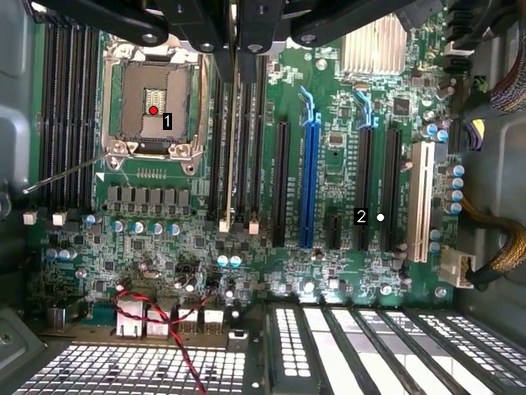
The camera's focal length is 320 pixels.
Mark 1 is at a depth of 9.4 in.
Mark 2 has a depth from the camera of 9.5 in.
